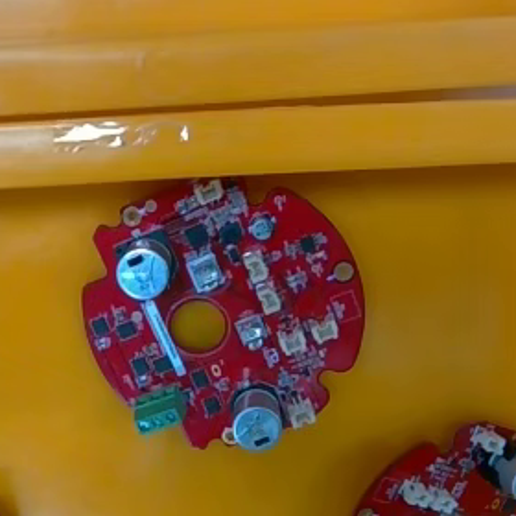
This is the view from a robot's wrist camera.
the round red circuit board @ (286, 295) distance from the small green connector @ (157, 410)	2.2 inches.
the small green connector @ (157, 410) grasp width	0.7 inches.
the round red circuit board @ (286, 295) distance from lens	9.2 inches.
